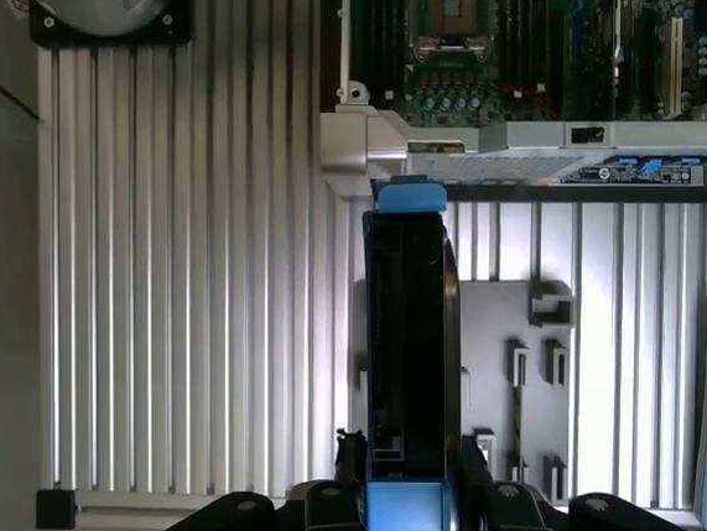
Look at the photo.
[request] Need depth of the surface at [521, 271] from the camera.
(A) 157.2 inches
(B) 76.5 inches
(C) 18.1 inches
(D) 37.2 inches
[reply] C
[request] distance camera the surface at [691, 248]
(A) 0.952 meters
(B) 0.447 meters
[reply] B
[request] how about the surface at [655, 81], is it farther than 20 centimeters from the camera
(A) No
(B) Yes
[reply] B
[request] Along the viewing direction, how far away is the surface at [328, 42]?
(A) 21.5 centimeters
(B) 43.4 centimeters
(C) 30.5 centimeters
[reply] C
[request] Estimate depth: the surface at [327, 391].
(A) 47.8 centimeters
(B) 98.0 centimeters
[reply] A
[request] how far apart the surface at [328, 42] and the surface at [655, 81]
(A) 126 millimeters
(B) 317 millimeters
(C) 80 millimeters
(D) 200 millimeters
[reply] B
